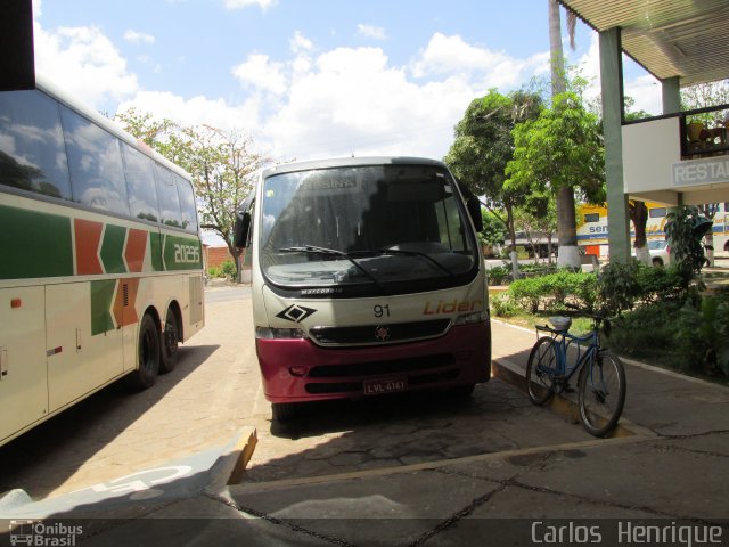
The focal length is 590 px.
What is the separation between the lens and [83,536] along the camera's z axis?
3141 millimetres

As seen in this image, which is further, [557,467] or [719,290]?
[719,290]

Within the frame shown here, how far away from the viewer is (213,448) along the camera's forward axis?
16.3 ft

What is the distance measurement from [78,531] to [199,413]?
360cm

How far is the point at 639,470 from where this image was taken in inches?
143

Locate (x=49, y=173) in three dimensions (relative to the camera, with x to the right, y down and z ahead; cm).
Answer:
(-280, -89, 525)

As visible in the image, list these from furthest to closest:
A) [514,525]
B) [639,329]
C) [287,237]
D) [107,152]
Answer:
[639,329] → [107,152] → [287,237] → [514,525]

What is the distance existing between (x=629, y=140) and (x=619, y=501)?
10.1m

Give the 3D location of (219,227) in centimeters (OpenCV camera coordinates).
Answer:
(-966, -307, 3925)

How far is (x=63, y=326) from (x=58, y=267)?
53 cm

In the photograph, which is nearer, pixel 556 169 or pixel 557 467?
pixel 557 467

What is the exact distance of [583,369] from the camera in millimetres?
5105

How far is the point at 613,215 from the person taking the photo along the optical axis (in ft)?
39.4

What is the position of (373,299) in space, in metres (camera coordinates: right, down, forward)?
(0.08, 0.23, 5.29)

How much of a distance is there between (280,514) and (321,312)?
2.22 meters

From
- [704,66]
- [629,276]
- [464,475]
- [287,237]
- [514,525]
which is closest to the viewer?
[514,525]

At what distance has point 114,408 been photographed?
7.29m

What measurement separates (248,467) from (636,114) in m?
20.7

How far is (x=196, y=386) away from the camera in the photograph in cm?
828

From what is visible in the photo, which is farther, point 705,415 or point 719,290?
point 719,290

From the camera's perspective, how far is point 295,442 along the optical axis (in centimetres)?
539

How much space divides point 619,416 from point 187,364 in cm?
761

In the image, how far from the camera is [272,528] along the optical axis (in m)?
3.09
